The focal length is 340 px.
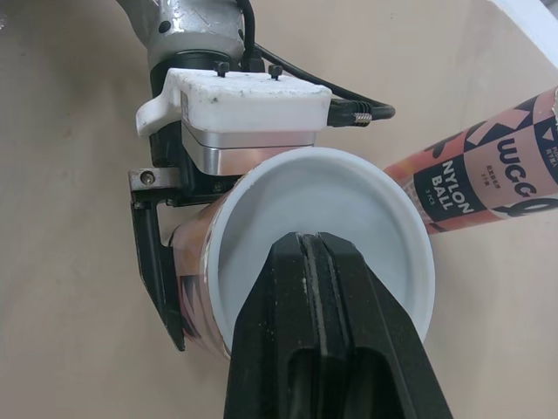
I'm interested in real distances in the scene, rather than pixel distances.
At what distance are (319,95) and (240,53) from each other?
0.084 m

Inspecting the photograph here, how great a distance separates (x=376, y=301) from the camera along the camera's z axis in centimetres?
6.4

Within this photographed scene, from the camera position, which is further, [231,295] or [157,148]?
[157,148]

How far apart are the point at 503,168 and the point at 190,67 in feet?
0.604

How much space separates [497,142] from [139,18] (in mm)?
212

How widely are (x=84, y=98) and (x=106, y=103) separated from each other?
0.042 ft

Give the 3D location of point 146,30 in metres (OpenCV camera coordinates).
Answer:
(-0.066, -0.091, 0.166)

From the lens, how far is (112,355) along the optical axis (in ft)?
0.606

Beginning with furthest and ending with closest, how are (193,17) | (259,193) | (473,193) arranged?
(473,193), (193,17), (259,193)

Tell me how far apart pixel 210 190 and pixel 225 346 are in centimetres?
8.1

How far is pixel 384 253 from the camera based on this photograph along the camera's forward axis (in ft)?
0.338

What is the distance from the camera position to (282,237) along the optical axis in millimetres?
90

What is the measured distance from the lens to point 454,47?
1.261 ft

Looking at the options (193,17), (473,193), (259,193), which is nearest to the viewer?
(259,193)

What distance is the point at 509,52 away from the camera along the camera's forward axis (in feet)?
1.426

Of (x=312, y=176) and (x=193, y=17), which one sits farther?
(x=193, y=17)

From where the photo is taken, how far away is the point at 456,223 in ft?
0.814

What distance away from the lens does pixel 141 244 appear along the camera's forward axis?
157mm

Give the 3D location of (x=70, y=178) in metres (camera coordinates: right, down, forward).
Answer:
(-0.122, -0.020, 0.194)

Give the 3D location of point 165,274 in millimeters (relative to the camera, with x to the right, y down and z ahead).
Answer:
(-54, 29, 159)

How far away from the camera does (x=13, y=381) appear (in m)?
0.166

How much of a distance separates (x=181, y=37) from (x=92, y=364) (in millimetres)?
174

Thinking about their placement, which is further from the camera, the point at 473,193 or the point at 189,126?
the point at 473,193
